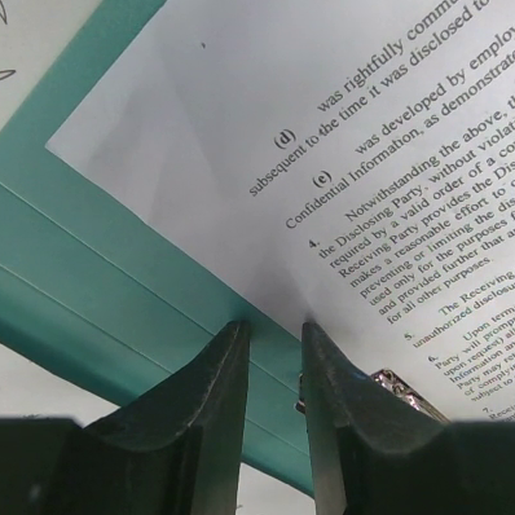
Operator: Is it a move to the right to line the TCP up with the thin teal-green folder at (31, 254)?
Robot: No
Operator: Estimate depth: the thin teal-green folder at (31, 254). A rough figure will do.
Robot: That's 13 cm.
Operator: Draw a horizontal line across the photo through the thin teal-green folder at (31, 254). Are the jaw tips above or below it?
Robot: In the photo, the jaw tips are below the thin teal-green folder at (31, 254).
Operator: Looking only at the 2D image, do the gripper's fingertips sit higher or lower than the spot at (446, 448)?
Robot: In the 2D image, the gripper's fingertips appear higher than the spot at (446, 448).
